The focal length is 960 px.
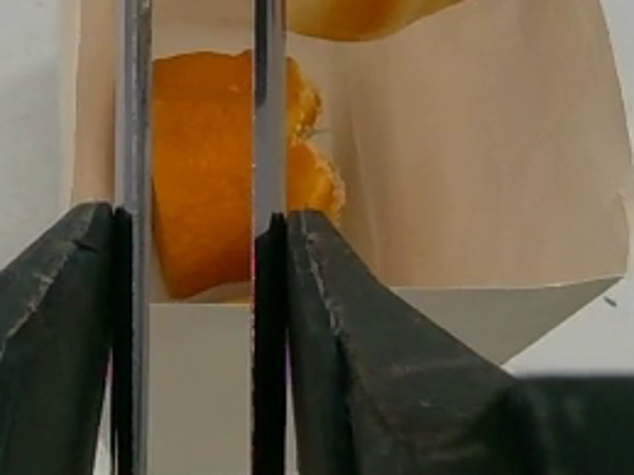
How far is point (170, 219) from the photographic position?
1.396 ft

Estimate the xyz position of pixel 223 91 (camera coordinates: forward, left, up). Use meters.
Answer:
(0.442, 0.044, 0.068)

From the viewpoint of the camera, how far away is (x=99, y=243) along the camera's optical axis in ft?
0.451

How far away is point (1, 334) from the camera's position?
0.306 feet

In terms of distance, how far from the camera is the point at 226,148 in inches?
16.91

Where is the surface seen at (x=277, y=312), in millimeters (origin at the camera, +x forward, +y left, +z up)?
(137, 6, -10)

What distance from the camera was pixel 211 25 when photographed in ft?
1.739

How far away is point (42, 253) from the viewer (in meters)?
0.121

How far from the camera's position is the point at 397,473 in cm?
5.9

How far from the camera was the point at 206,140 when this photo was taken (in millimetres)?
428

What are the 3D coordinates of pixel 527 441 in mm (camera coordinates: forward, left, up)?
(42, -9, -8)

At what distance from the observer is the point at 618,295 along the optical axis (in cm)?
55.4
